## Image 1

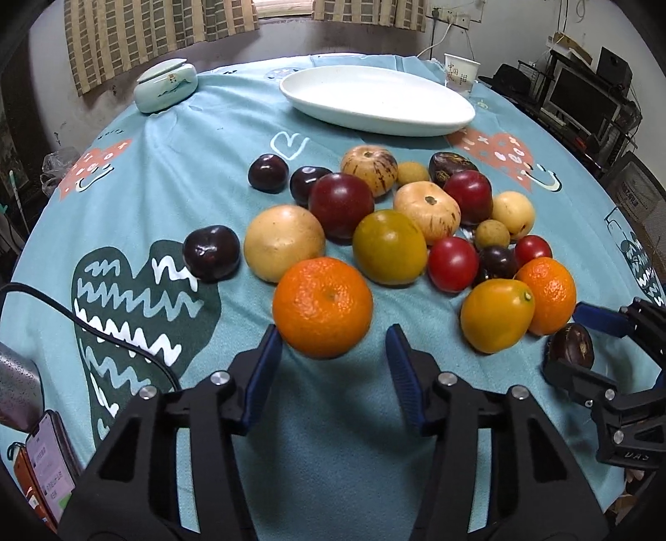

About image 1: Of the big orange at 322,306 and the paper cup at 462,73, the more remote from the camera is the paper cup.
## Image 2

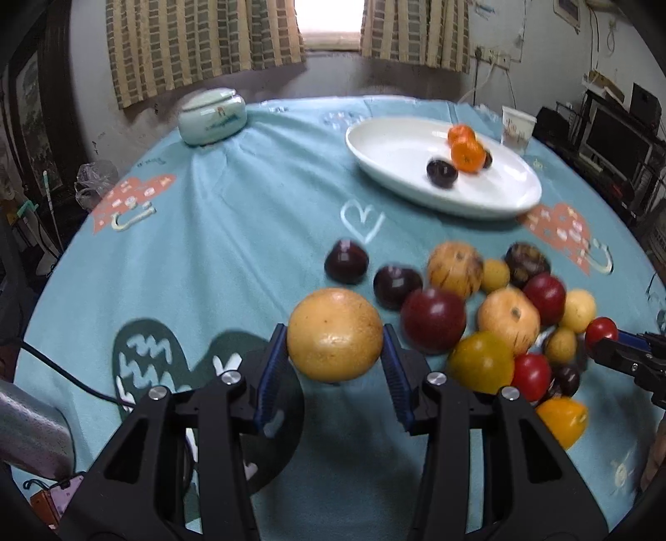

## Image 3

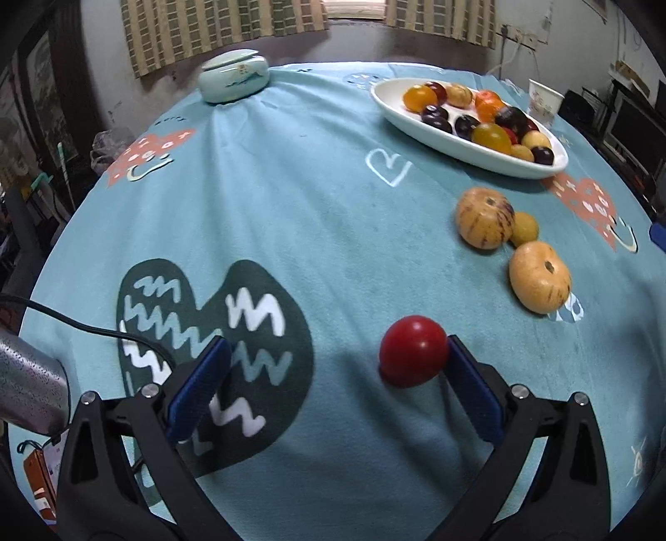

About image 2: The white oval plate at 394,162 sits 29.1 centimetres from the camera.
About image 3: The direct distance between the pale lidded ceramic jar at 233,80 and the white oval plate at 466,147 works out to 38.5 centimetres.
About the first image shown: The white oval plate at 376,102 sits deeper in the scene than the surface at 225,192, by 11.0 centimetres.
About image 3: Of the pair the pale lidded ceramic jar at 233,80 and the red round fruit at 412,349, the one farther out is the pale lidded ceramic jar.
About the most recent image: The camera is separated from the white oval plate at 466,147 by 17.0 centimetres.
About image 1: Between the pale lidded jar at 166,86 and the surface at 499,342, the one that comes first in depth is the surface at 499,342.
